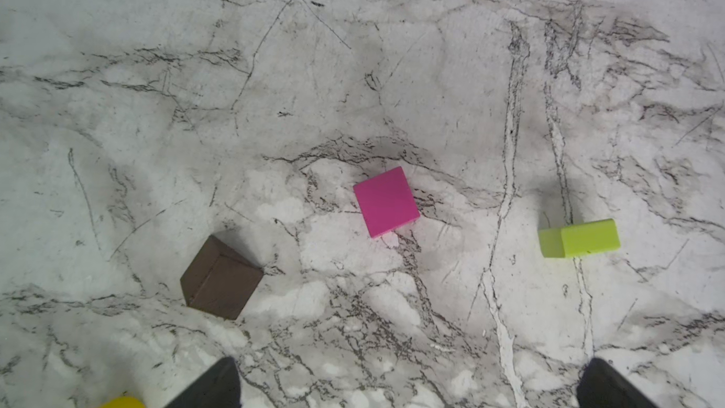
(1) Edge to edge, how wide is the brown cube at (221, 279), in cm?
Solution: My estimate is 3.6 centimeters.
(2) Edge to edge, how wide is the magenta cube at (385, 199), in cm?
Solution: My estimate is 3.0 centimeters.
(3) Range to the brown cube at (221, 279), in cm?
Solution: It's 18.7 centimeters away.
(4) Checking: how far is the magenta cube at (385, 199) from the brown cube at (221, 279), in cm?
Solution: The distance is about 9.6 centimeters.
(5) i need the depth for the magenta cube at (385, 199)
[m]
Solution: Around 0.198 meters.
